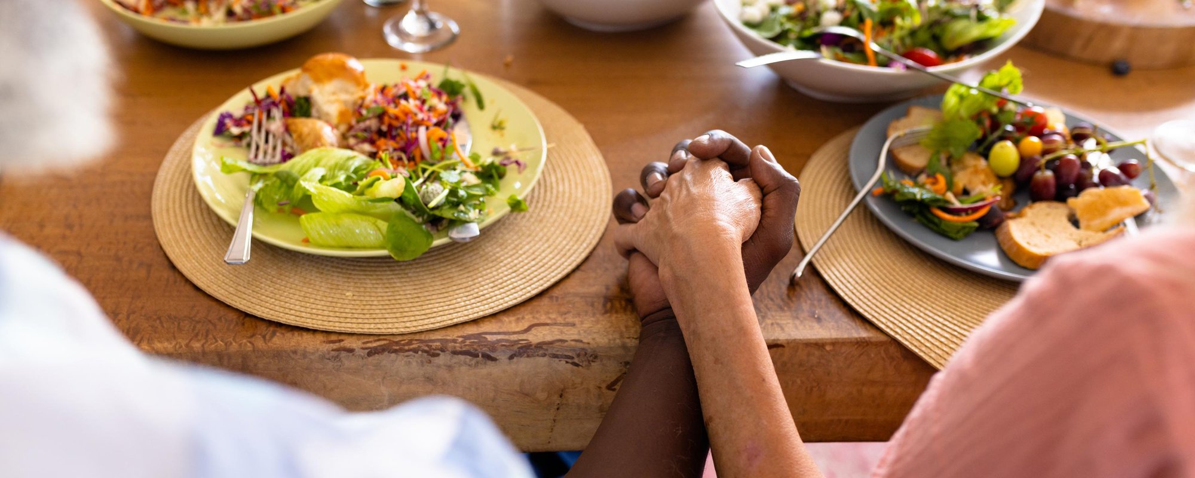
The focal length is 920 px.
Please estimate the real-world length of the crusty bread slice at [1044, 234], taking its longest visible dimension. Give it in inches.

3.9

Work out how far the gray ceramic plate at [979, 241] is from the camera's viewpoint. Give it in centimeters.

72.2

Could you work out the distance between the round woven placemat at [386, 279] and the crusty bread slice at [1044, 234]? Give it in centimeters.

50.8

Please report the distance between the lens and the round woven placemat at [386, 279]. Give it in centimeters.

69.6

